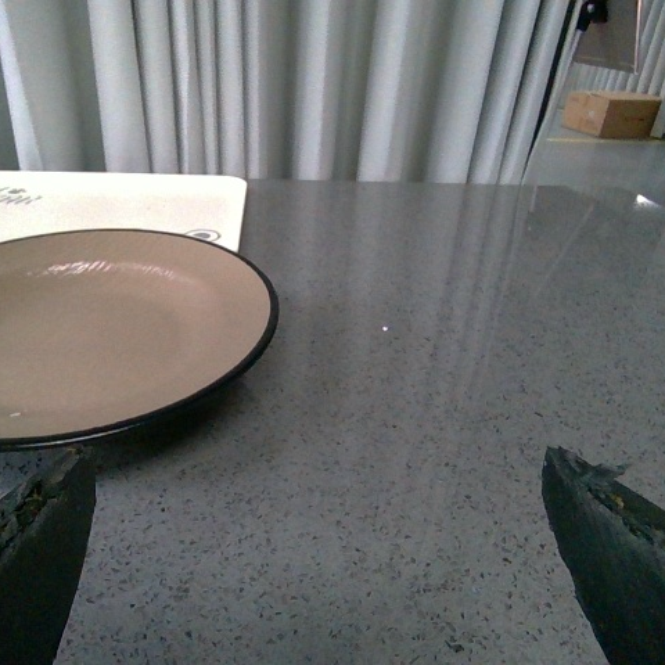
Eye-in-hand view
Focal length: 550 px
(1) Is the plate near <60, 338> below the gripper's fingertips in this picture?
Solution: no
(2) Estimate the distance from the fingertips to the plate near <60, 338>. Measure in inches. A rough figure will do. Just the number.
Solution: 10
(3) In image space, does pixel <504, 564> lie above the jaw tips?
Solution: no
